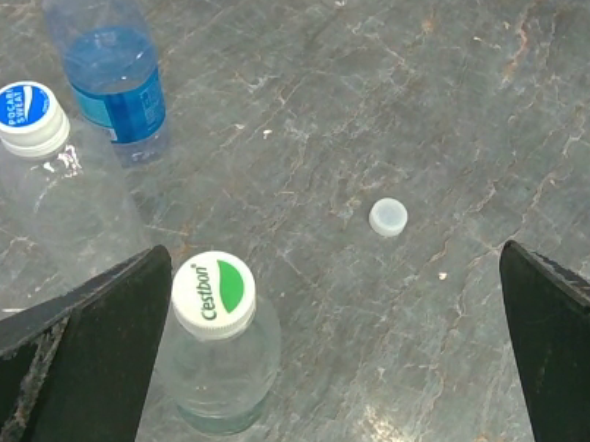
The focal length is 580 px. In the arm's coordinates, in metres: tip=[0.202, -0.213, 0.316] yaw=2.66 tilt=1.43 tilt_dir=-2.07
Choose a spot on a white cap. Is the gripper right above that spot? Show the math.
White cap: at (214, 287)
Where the gripper would land: (274, 436)
Error right in the image ≈ -0.036 m
Error up in the image ≈ 0.019 m
Image right, in the arm's axes = (cos(yaw), sin(yaw)) = (cos(2.66), sin(2.66)) = (-0.886, 0.463)
Image up, in the arm's axes = (-sin(yaw), cos(yaw)) = (-0.463, -0.886)
Move = error right × image right + error up × image up = -0.036 × (-0.886, 0.463) + 0.019 × (-0.463, -0.886) = (0.023, -0.034) m
New position = tip + move = (0.202, -0.213) + (0.023, -0.034) = (0.225, -0.247) m
Distance to move = √(0.023² + (-0.034)²) = 0.041 m
Lined up (within 0.02 m)? 0.041 ≥ 0.02, so no
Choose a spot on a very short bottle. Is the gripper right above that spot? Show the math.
Very short bottle: at (62, 177)
Where the gripper would land: (274, 436)
Error right in the image ≈ -0.125 m
Error up in the image ≈ 0.097 m
Image right, in the arm's axes = (cos(yaw), sin(yaw)) = (cos(2.66), sin(2.66)) = (-0.886, 0.463)
Image up, in the arm's axes = (-sin(yaw), cos(yaw)) = (-0.463, -0.886)
Move = error right × image right + error up × image up = -0.125 × (-0.886, 0.463) + 0.097 × (-0.463, -0.886) = (0.066, -0.144) m
New position = tip + move = (0.202, -0.213) + (0.066, -0.144) = (0.268, -0.357) m
Distance to move = √(0.066² + (-0.144)²) = 0.158 m
Lined up (within 0.02 m)? 0.158 ≥ 0.02, so no
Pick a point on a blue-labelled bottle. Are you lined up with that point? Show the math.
Blue-labelled bottle: at (97, 28)
Where the gripper would land: (274, 436)
Error right in the image ≈ -0.132 m
Error up in the image ≈ 0.207 m
Image right, in the arm's axes = (cos(yaw), sin(yaw)) = (cos(2.66), sin(2.66)) = (-0.886, 0.463)
Image up, in the arm's axes = (-sin(yaw), cos(yaw)) = (-0.463, -0.886)
Move = error right × image right + error up × image up = -0.132 × (-0.886, 0.463) + 0.207 × (-0.463, -0.886) = (0.021, -0.245) m
New position = tip + move = (0.202, -0.213) + (0.021, -0.245) = (0.223, -0.458) m
Distance to move = √(0.021² + (-0.245)²) = 0.246 m
Lined up (within 0.02 m)? 0.246 ≥ 0.02, so no
